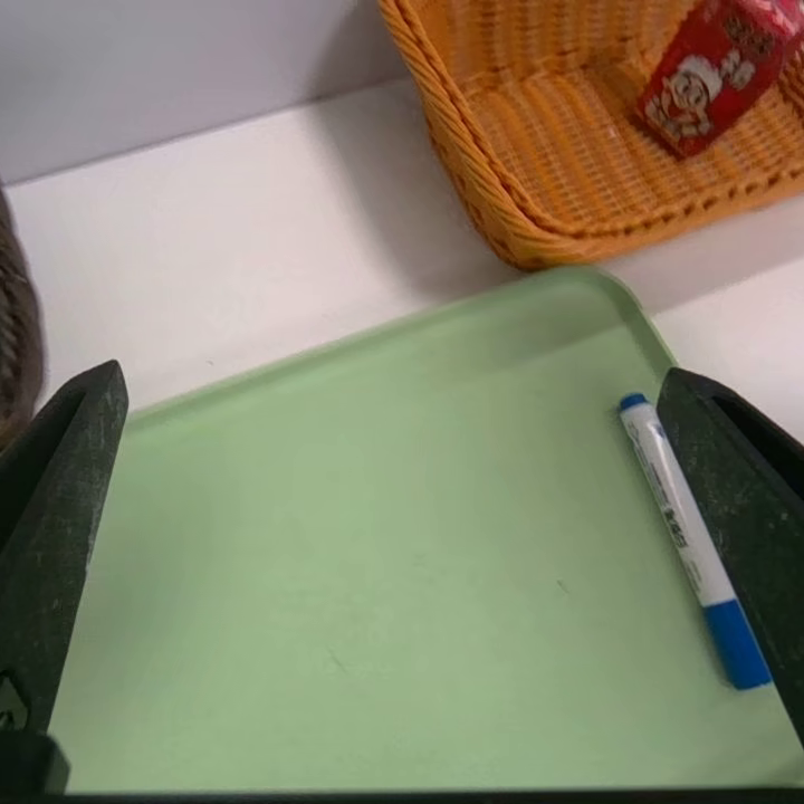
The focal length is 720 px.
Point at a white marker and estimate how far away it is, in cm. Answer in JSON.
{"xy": [744, 666], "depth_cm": 31.9}
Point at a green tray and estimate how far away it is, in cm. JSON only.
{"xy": [391, 612], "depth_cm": 33.2}
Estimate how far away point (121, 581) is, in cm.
33.1
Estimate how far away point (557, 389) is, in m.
0.380
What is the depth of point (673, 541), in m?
0.351
